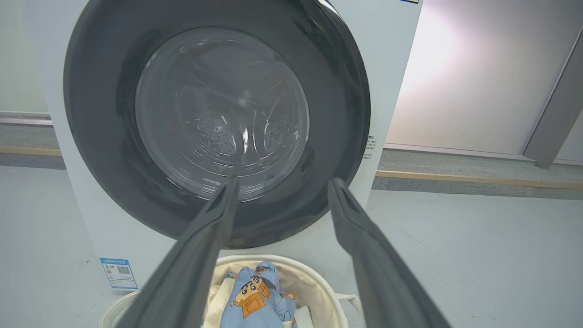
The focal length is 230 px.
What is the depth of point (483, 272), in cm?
78.7
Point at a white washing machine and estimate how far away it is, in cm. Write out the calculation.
Location: (203, 90)
Edges: (59, 144), (382, 144)
Span in the image = 382 - 59 = 323 px
True span ≈ 58.4 cm
Depth = focal length * true span / span in the image = 230 * 58.4 / 323 = 41.6 cm
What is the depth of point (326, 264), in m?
0.565
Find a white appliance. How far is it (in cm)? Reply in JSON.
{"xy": [379, 21], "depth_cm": 33.7}
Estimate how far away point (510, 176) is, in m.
1.351
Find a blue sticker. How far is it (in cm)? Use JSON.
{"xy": [116, 267], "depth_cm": 52.2}
